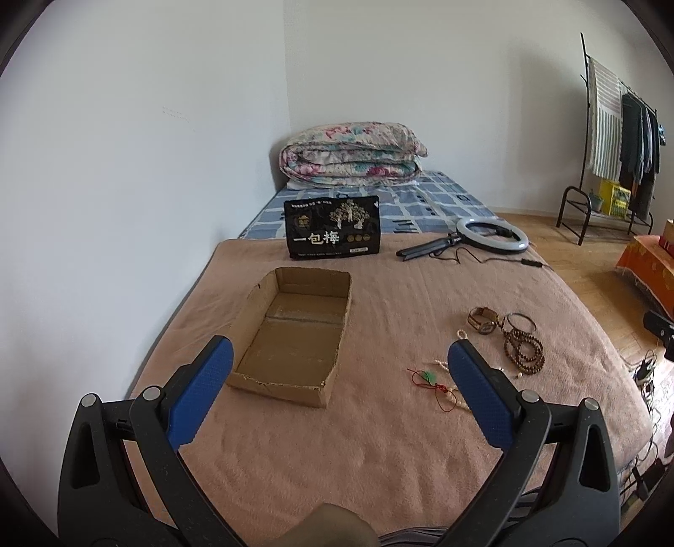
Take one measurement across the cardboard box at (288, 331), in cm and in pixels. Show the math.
Real size ≈ 17.8 cm
Edges: (234, 321), (340, 341)
Size in the image = √((340 - 234)² + (341 - 321)²) = 108 px
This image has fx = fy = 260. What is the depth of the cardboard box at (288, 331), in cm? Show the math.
Distance = focal length × real size / size in the image = 260 × 17.8 / 108 = 42.9 cm
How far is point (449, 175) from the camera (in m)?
1.652
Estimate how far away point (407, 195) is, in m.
1.122
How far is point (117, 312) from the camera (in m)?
0.331
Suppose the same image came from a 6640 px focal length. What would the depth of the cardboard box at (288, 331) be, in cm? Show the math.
Distance = focal length × real size / size in the image = 6640 × 17.8 / 108 = 1094.4 cm
